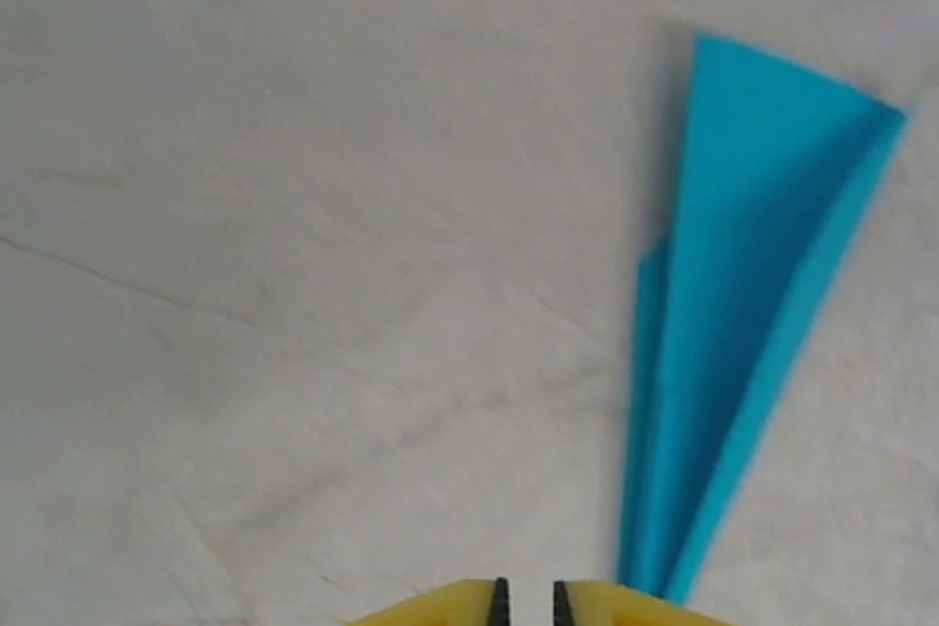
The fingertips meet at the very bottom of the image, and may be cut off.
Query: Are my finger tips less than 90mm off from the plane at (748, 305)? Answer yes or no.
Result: No.
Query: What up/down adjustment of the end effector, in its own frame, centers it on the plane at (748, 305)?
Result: Down 33mm.
